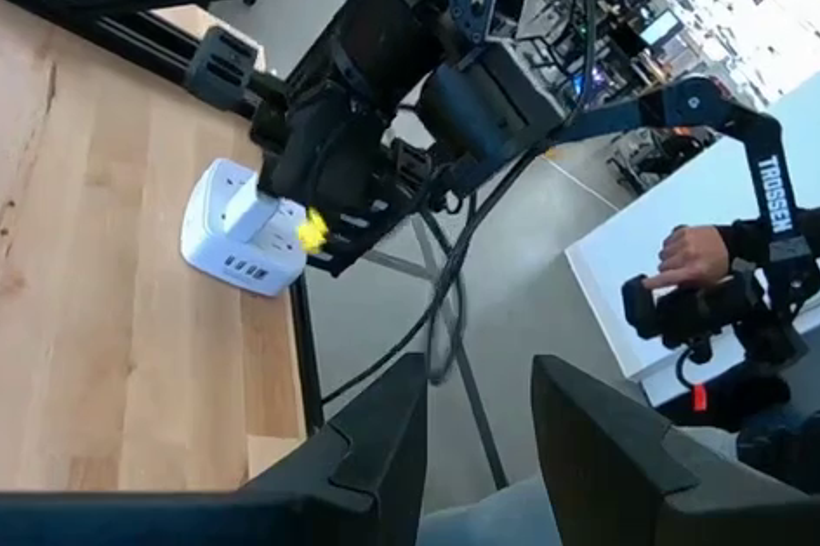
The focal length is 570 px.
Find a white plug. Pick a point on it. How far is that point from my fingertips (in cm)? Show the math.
Where the fingertips would meet: pixel (479, 378), depth ~ 11.0 cm
White plug: pixel (240, 242), depth ~ 46.2 cm
Ahead = object depth - fingertip depth = 46.2 - 11.0 = 35.2 cm
Right of the fingertips ~ -16.4 cm
Down from the fingertips ~ -4.9 cm
Total distance = sqrt(ahead**2 + right**2 + down**2) = sqrt(35.2**2 + (-16.4)**2 + (-4.9)**2) = 39.1 cm
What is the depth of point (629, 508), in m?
0.066
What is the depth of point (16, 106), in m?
0.436
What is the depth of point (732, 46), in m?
3.985
